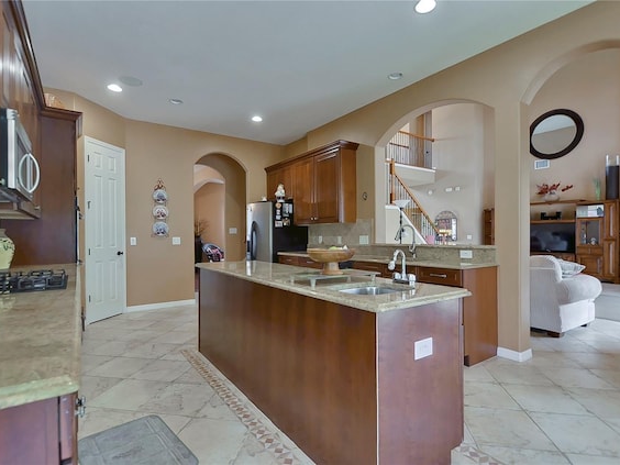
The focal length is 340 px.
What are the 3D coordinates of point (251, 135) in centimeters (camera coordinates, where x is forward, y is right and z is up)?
(615, -108, 177)

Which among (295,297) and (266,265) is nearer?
(295,297)

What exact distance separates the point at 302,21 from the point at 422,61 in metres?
1.42

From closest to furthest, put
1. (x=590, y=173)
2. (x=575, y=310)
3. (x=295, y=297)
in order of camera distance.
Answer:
(x=295, y=297), (x=575, y=310), (x=590, y=173)

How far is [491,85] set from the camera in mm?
3335

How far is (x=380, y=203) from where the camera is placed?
4.74 meters

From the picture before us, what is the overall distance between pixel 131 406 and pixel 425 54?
399 centimetres

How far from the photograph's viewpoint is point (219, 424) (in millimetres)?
2157

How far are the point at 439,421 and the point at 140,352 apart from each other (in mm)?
2960

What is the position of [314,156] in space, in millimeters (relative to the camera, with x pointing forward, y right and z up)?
(5204, 73, 1173)

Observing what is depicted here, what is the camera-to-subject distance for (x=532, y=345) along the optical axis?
3589 millimetres

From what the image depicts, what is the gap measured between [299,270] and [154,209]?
143 inches

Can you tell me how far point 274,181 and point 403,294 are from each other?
4881 millimetres

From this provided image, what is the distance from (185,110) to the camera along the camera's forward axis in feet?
15.9

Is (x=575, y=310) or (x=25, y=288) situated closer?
(x=25, y=288)

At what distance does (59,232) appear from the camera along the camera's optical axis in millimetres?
2960

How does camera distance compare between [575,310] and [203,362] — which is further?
[575,310]

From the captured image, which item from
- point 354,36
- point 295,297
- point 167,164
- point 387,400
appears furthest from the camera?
point 167,164

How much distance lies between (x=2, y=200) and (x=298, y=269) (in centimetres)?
187

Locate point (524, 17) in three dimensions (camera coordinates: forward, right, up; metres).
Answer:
(2.82, 1.78, 1.79)

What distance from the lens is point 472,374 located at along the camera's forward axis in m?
2.89

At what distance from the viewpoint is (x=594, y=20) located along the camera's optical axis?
2.67 m

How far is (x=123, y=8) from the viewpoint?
2584 mm
